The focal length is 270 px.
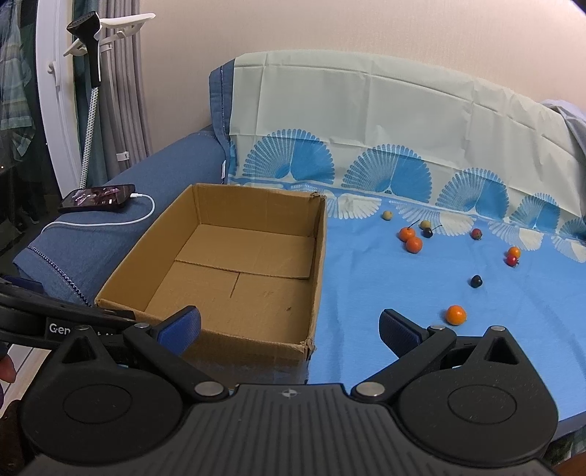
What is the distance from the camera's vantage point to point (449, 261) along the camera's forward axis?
0.56 meters

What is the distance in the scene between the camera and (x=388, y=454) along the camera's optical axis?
36 mm

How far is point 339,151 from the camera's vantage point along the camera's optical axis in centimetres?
73.9

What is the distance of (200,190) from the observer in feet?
1.81

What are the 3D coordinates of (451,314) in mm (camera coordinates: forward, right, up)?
(421, 290, -124)

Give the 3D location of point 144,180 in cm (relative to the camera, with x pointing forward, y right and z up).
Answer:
(51.1, -31.0, 13.8)

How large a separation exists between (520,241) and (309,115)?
74.6cm

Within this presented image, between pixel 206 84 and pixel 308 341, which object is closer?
pixel 308 341

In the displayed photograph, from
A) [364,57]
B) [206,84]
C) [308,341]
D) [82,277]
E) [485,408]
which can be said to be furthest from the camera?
[206,84]

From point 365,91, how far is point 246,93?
0.34 meters

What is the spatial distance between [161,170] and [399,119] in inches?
25.03

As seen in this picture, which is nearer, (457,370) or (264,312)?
(457,370)

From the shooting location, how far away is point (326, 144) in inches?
29.00

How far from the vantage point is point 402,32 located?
0.63 metres

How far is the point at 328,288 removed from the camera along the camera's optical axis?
505 millimetres

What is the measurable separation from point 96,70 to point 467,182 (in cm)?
119.1

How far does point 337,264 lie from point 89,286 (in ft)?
1.51

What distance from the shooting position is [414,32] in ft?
2.03

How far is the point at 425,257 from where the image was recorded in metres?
0.57

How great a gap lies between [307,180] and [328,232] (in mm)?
223

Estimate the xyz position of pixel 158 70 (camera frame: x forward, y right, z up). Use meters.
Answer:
(0.850, -0.534, 0.710)

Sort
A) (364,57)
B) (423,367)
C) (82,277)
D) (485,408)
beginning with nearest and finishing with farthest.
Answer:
(485,408), (423,367), (82,277), (364,57)
